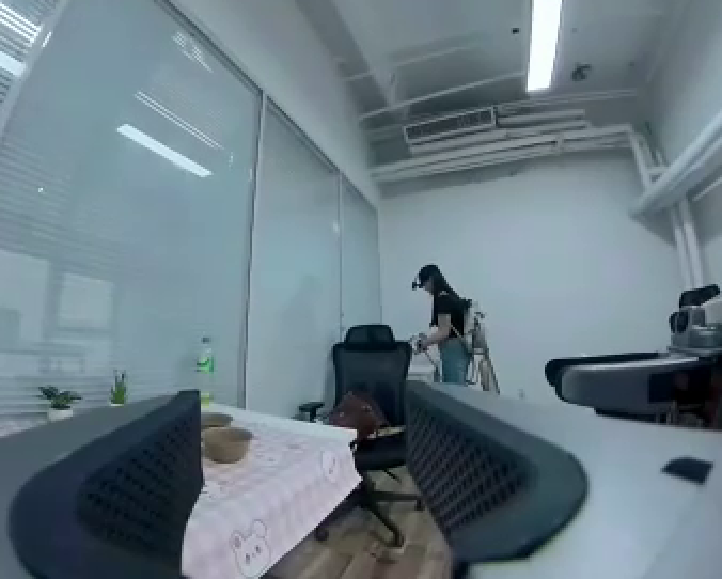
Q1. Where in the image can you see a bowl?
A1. 227,443

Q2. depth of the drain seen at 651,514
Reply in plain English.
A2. I can't find the drain in this picture.

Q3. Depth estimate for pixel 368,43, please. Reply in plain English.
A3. The camera is separated from pixel 368,43 by 2.28 m.

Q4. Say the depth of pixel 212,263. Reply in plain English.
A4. In this image, the depth of pixel 212,263 is roughly 1.22 m.

